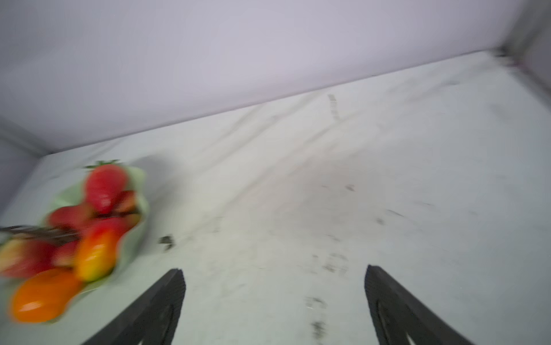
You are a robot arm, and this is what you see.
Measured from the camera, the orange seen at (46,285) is 23.7 cm away.
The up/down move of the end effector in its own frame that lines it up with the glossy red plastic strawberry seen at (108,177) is 6.4 cm down.
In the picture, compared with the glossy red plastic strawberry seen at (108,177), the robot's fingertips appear lower.
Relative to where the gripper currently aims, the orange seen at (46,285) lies 27.4 cm left and 14.1 cm down.
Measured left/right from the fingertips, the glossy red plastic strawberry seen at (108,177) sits 25.5 cm left.
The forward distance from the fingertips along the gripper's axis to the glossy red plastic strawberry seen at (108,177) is 20.5 cm.
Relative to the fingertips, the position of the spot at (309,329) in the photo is lower.
